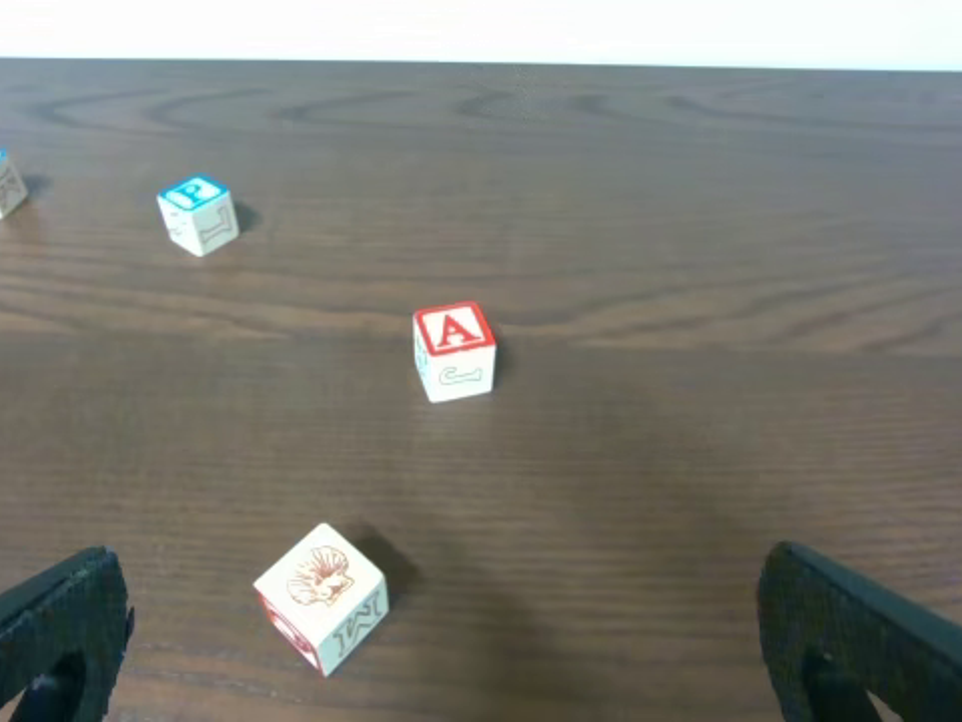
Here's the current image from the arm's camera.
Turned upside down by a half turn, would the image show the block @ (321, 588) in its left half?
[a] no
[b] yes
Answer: a
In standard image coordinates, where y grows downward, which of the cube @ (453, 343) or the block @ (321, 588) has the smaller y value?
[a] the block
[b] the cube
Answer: b
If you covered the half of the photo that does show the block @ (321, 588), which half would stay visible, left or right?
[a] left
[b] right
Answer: b
